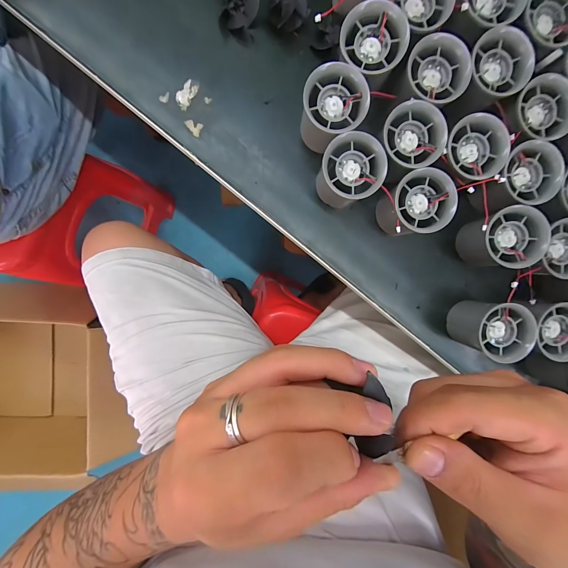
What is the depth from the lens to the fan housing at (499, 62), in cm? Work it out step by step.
Edge pixels: (503, 25), (503, 97)
Real span parallel to the image plane ≈ 6.3 cm
Apparent span = 97 - 25 = 72 px
Focal length ≈ 270 px
Distance from the camera = focal length · real span / apparent span = 270 · 6.3 / 72 = 23.6 cm
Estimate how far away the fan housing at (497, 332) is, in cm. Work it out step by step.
Edge pixels: (446, 331), (537, 331)
Real span parallel to the image plane ≈ 9.3 cm
Apparent span = 537 - 446 = 91 px
Distance from the camera = focal length · real span / apparent span = 270 · 9.3 / 91 = 27.6 cm
